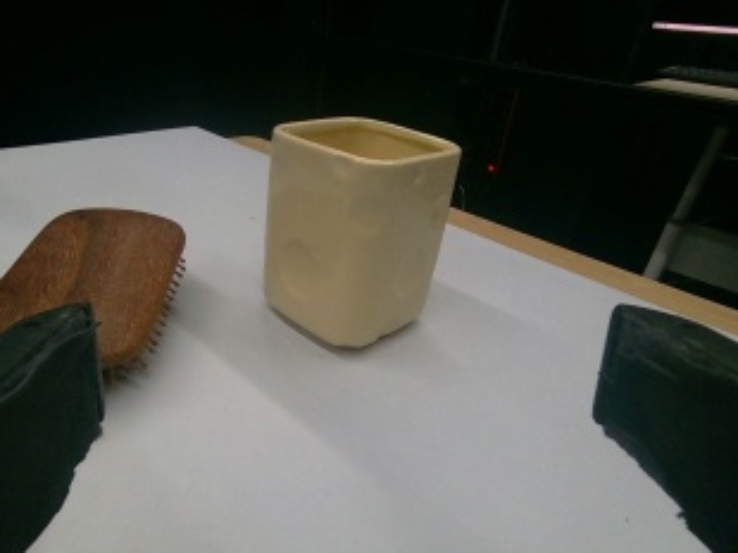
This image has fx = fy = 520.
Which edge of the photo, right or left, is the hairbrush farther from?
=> right
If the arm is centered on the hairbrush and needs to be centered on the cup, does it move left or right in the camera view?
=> right
